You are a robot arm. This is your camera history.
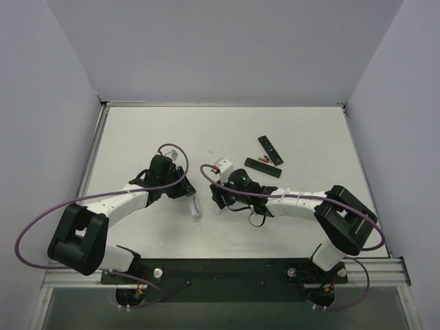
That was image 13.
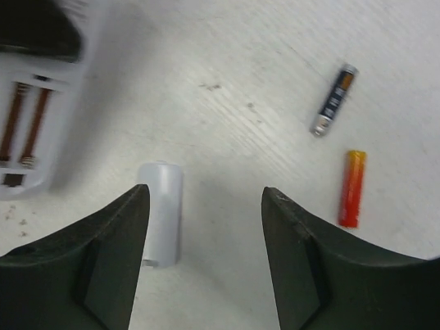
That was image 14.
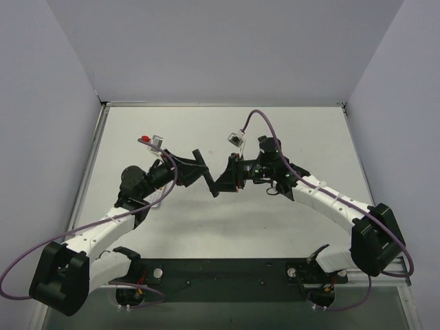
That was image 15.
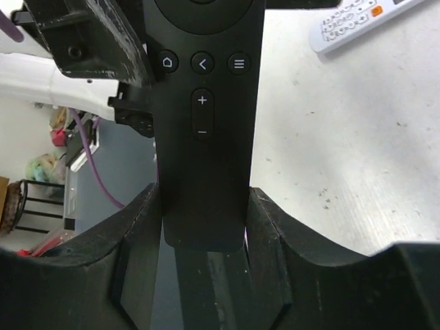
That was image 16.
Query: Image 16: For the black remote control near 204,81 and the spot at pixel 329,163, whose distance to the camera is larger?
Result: the spot at pixel 329,163
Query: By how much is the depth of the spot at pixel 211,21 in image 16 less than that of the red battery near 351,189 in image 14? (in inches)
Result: 3.2 inches
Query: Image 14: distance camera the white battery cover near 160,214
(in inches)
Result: 7.7 inches
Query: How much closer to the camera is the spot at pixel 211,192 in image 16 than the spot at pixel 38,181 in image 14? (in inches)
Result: 1.1 inches
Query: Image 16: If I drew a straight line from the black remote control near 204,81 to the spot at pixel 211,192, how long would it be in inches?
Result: 1.9 inches
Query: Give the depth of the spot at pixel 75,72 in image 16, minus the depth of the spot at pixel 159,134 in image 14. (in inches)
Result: -1.9 inches
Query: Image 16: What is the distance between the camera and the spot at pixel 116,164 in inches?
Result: 28.5 inches
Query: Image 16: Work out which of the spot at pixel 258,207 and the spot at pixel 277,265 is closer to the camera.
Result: the spot at pixel 277,265
